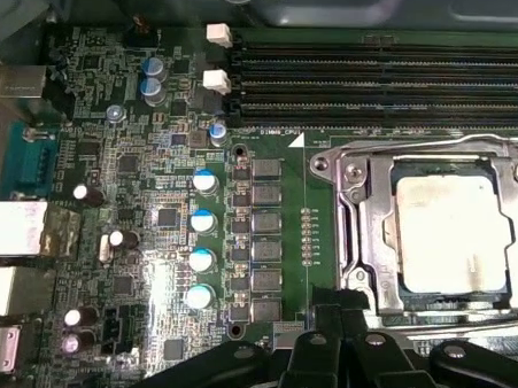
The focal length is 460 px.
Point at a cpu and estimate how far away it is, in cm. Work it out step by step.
Pixel: (449, 233)
Endpoints: (453, 175), (456, 293)
Size in the image = √((456 − 453)² + (293 − 175)²) = 118 px
True size ≈ 4.4 cm
Distance = focal length × true size / size in the image = 460 × 4.4 / 118 = 17.2 cm
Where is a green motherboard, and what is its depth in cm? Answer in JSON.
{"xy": [153, 233], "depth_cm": 17.0}
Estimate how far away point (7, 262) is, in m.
0.142
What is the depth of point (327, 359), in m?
0.102
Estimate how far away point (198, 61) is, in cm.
19.4
